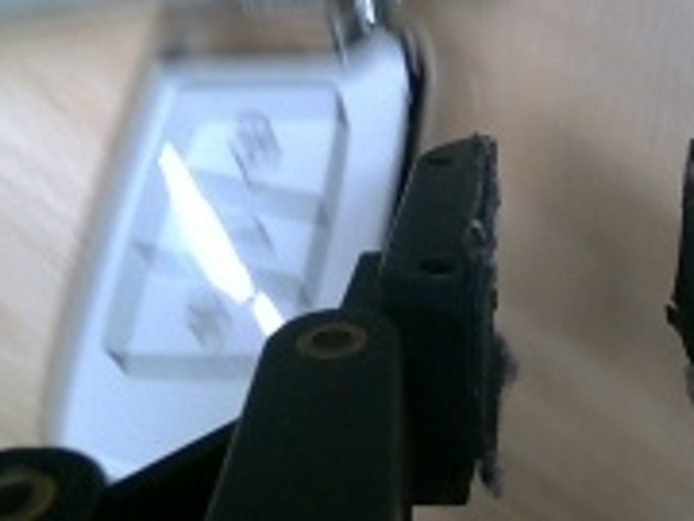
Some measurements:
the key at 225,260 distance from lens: 122 mm.
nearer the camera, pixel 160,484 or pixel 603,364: Pixel 160,484.
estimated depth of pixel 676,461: 116 mm.
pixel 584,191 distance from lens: 113 mm.
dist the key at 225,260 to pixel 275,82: 25 mm.
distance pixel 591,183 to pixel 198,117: 55 mm.
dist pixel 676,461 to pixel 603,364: 18 mm.
